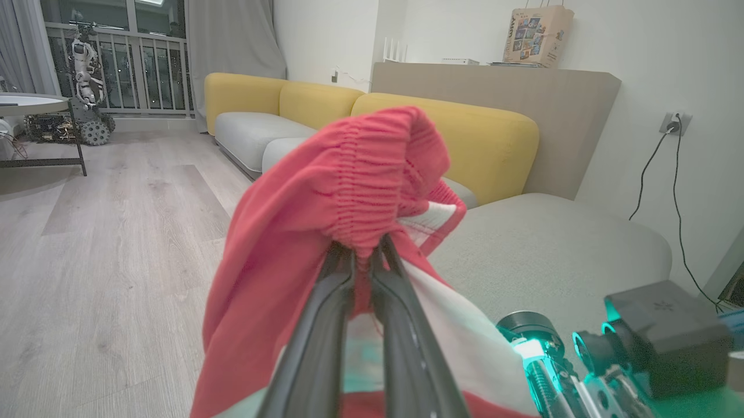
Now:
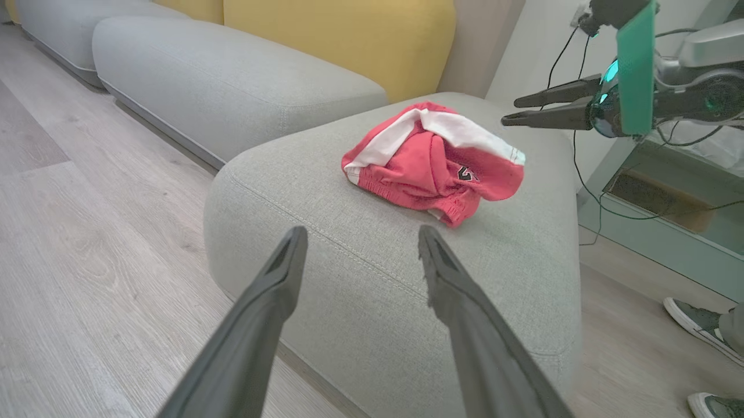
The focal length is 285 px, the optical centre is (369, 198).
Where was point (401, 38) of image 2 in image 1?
[488, 152]
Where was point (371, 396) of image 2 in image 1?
out of view
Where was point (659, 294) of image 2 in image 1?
out of view
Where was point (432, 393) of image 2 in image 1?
out of view
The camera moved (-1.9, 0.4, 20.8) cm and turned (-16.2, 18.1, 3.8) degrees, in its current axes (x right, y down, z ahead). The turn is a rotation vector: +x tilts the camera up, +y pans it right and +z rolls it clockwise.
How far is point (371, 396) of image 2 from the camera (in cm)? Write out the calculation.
In image 1: out of view, so can't triangulate
Depth ≈ 36.2 cm
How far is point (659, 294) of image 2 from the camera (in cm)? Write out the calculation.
In image 1: out of view, so can't triangulate
Depth ≈ 95.5 cm
